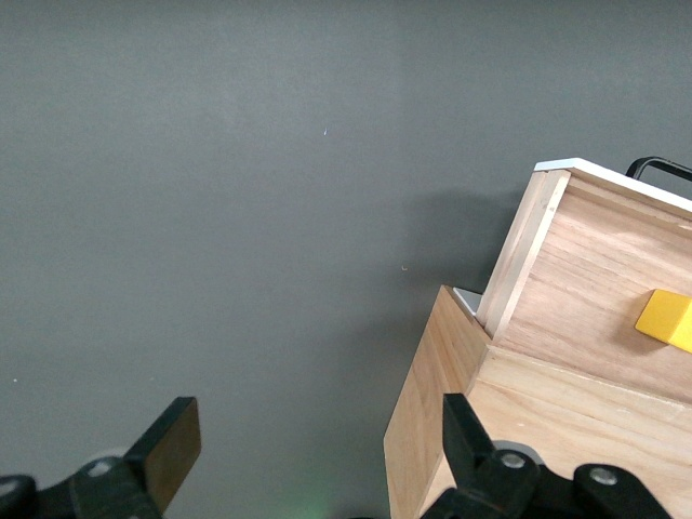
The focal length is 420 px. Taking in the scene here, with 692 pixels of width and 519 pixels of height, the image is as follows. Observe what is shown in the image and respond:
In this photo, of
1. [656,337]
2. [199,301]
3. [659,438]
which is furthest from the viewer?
[199,301]

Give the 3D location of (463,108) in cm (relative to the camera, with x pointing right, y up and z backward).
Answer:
(14.2, 19.3, -51.8)

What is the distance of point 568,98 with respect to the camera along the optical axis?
51.4cm

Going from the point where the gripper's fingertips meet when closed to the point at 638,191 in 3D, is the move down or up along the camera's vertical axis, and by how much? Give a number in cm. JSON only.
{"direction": "up", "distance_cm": 12.3}

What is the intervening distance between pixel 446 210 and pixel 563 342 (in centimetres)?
21.2

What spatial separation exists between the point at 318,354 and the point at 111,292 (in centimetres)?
30.3

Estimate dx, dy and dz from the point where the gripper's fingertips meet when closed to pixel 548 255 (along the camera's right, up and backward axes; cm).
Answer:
(21.6, 7.1, -26.6)

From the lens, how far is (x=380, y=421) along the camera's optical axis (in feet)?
2.06

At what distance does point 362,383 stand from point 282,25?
48.4cm

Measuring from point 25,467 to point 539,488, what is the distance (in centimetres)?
83.2

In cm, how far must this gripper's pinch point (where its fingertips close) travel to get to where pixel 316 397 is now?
47.5

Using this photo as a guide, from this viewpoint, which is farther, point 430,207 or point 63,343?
point 63,343

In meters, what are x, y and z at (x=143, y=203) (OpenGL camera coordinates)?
(-0.273, 0.080, -0.553)

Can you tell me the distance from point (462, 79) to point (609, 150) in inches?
8.25

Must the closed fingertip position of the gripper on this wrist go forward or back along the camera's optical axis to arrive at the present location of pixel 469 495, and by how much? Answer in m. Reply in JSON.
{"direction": "back", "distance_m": 0.078}

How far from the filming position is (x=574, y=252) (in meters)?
0.43

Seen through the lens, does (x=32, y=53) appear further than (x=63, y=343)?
No

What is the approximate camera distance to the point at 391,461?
0.55m

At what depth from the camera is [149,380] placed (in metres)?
0.62

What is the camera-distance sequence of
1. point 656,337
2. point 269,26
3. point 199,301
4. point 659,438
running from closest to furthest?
1. point 659,438
2. point 656,337
3. point 269,26
4. point 199,301

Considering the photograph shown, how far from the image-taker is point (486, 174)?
0.54 m

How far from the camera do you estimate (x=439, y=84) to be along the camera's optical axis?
0.51 meters

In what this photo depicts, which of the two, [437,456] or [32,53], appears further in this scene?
[32,53]

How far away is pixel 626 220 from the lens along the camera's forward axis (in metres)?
0.42

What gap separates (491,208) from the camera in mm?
548

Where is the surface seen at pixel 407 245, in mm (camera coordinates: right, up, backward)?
(77, 24, -561)

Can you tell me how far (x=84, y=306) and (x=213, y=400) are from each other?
22.7cm
